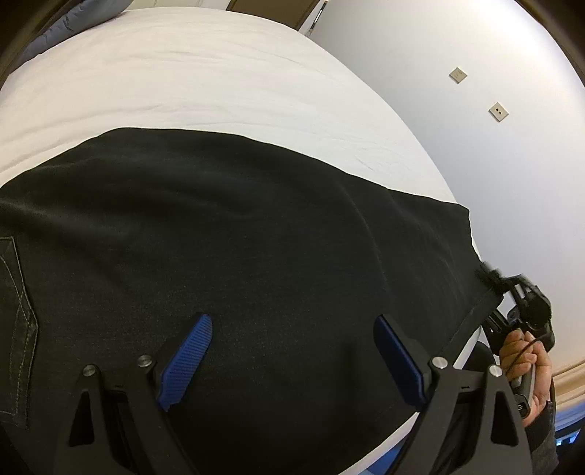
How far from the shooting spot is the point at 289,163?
0.19 metres

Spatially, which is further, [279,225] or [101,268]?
[279,225]

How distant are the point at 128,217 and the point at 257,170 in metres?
0.10

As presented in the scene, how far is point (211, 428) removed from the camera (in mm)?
91

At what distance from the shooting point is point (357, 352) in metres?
0.15

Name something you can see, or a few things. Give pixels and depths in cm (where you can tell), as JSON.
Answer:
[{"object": "pants", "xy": [237, 233], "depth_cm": 15.0}, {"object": "stitched pocket", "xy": [18, 321]}, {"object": "white bed", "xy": [190, 72]}]

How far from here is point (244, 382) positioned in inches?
4.41

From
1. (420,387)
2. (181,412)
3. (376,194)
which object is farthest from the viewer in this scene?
(376,194)

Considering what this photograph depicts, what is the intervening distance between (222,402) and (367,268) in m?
0.15

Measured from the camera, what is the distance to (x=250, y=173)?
169 millimetres

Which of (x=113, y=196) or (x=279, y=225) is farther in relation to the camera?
(x=279, y=225)

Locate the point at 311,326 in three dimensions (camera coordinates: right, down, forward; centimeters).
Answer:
(1.4, 5.0, 14.4)

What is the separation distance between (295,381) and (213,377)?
51 mm

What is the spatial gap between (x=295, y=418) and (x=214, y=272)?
0.10 metres

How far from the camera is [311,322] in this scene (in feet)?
0.48

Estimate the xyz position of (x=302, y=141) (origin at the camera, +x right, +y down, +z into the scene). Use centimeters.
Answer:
(1.4, -13.1, 24.8)

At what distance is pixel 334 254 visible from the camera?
0.577 feet

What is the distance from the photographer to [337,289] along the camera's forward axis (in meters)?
0.17
